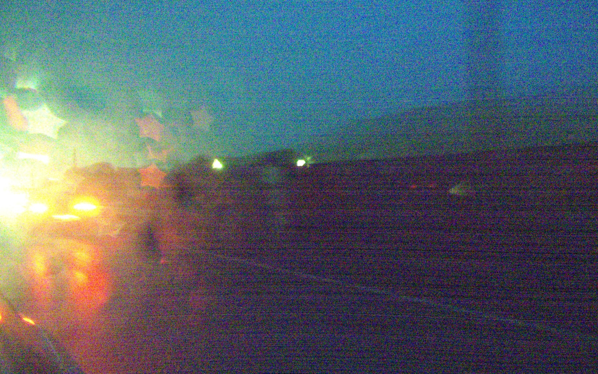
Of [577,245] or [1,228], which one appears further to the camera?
[1,228]

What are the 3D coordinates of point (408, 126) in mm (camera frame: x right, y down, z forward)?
(2387, -1206, 6516)

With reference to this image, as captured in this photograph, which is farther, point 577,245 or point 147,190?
point 147,190

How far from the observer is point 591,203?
470 centimetres

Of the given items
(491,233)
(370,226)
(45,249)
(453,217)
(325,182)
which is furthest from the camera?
(45,249)

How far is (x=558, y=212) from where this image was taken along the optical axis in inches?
195

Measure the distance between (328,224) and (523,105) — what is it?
159 inches

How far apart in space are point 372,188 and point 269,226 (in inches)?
105

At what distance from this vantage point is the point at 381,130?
22.4 ft

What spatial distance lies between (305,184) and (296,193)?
40 centimetres

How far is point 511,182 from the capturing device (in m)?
5.35

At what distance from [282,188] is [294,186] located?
0.49m

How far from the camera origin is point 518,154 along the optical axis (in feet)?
17.4

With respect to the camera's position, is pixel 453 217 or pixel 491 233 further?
pixel 453 217

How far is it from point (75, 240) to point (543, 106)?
39.9ft

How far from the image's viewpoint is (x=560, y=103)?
4.90 metres

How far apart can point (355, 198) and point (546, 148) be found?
3.62 meters

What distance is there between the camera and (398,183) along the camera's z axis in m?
6.70

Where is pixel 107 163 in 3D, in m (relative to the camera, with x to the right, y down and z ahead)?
(-11.42, -1.34, 19.04)

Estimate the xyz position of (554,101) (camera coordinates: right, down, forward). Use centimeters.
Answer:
(419, -132, 501)

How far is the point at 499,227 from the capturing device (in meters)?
5.46

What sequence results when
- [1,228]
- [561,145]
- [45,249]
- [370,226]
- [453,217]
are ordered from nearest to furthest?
[561,145] → [453,217] → [370,226] → [45,249] → [1,228]

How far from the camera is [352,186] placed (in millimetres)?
7455
